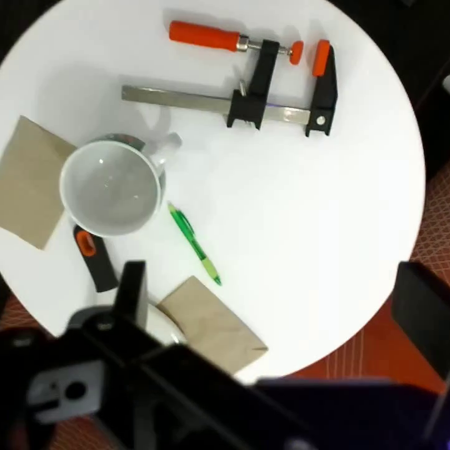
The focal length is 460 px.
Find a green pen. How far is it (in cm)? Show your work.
Position in the image: (194, 242)
Opposite edges: (170, 203), (221, 284)
Size in pixels = sqrt((221 - 170)^2 + (284 - 203)^2) = 96 px
Physical size: about 14.1 cm
Distance from the camera = focal length * physical size / size in pixels = 460 * 14.1 / 96 = 67.6 cm
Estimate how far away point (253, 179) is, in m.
0.60
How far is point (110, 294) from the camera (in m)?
0.66
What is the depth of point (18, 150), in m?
0.61
